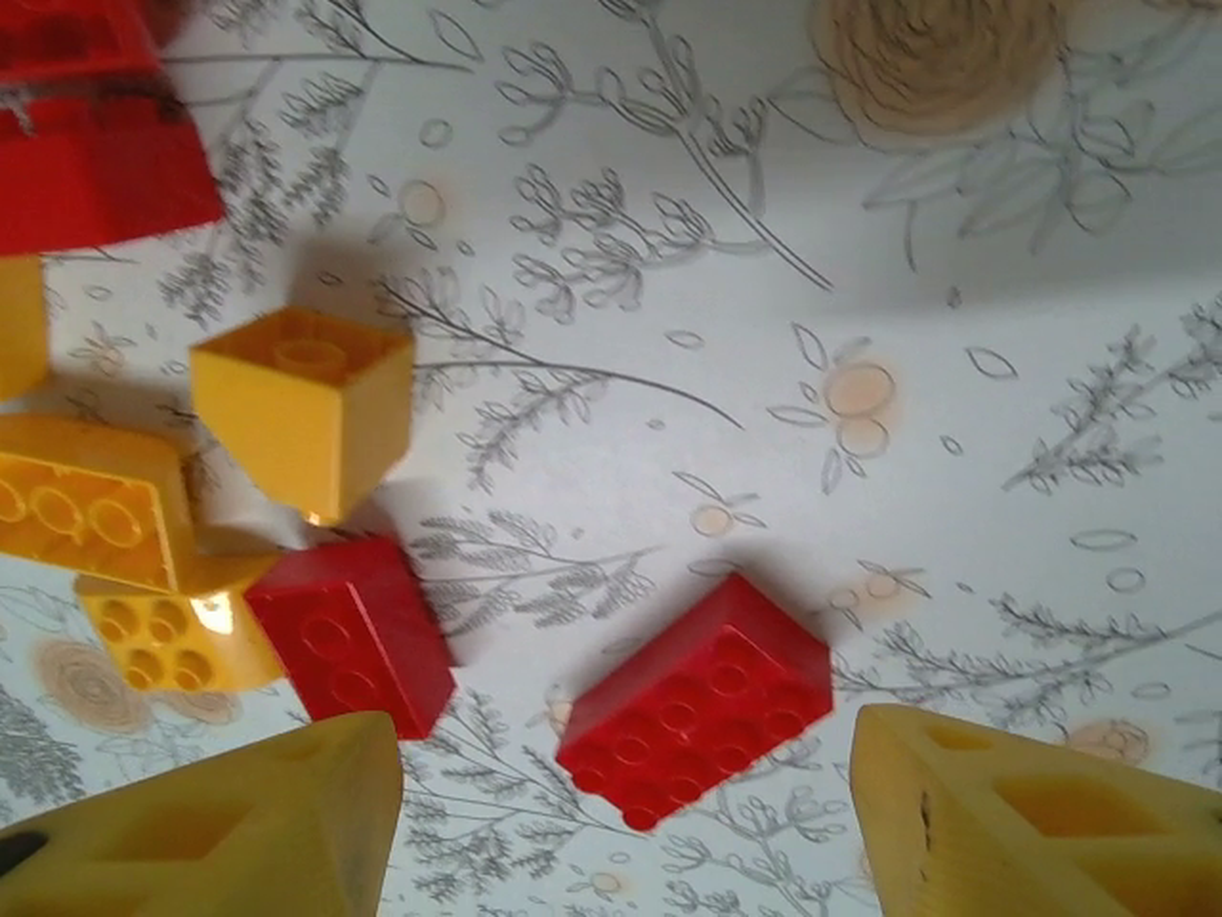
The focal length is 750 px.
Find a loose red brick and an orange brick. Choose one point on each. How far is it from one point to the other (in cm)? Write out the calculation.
Loose red brick: pixel (697, 726), depth ≈ 16.4 cm
Orange brick: pixel (306, 411), depth ≈ 13.7 cm
Difference in the image plane ≈ 10.1 cm
Depth difference = 16.4 - 13.7 = 2.7 cm
Total distance = sqrt(difference in the image plane^2 + depth difference^2) = sqrt(10.1^2 + 2.7^2) = 10.5 cm
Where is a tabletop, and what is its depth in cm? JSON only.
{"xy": [862, 287], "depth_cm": 13.8}
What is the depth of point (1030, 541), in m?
0.153
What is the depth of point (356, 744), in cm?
8.0
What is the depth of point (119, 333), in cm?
17.7
